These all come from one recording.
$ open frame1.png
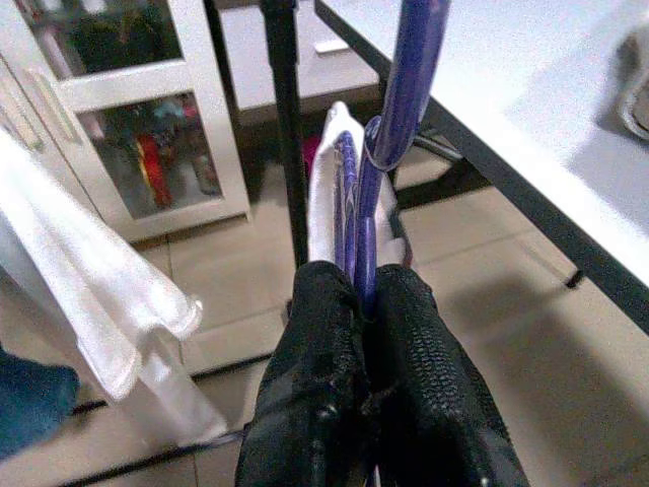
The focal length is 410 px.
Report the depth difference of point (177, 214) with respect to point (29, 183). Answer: 80.0 cm
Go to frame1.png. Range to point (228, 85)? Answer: 89.6 cm
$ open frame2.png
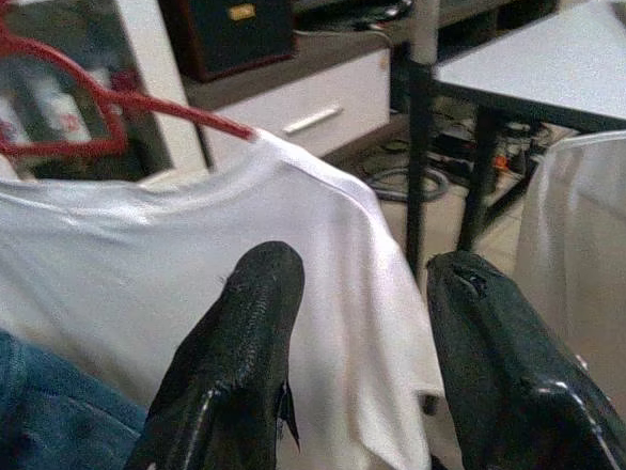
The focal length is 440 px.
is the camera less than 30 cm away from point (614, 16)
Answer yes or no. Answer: no
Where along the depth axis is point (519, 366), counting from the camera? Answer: 6.0 cm
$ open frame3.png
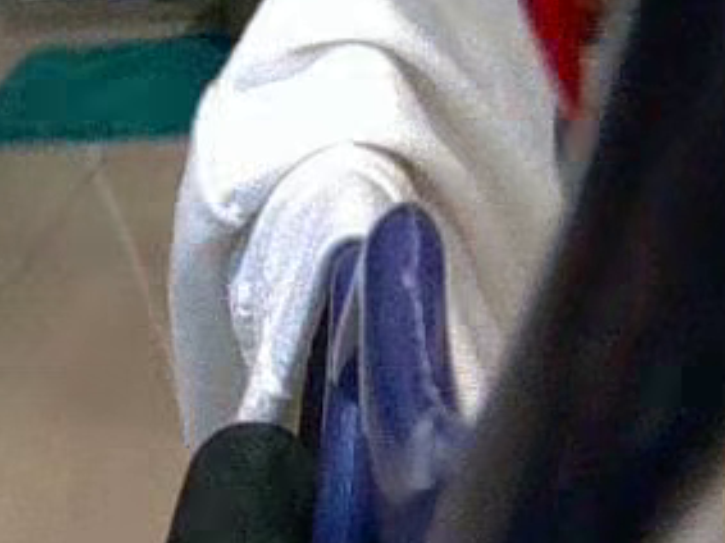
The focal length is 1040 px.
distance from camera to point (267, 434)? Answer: 8.7 cm
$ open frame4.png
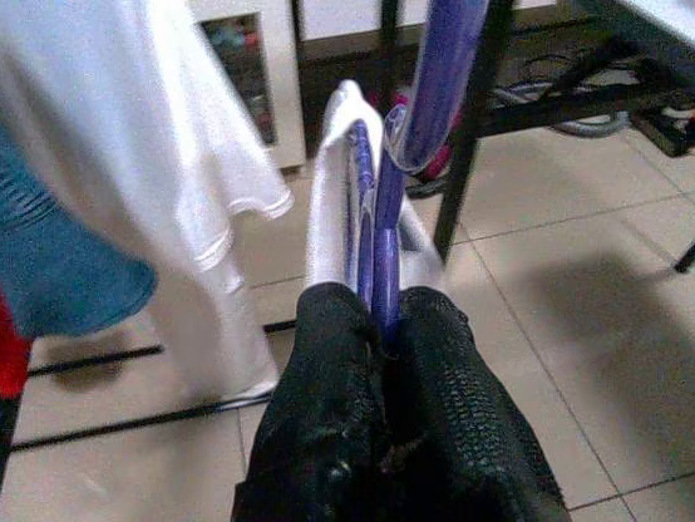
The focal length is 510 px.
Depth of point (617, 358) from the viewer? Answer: 92.3 cm
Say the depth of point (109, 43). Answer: 32.5 cm
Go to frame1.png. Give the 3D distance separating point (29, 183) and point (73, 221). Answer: 4.1 cm
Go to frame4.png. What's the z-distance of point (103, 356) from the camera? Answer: 87.3 cm
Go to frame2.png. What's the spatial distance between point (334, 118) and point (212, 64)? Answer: 37.2 cm
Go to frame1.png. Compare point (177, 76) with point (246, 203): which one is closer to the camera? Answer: point (177, 76)
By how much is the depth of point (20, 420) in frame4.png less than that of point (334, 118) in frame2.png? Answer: 32.0 cm
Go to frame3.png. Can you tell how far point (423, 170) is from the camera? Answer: 16.4 cm
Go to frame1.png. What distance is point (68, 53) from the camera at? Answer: 78.5 cm
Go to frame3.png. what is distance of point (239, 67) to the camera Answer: 18.5 cm
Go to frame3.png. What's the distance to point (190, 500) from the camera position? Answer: 7.9 cm
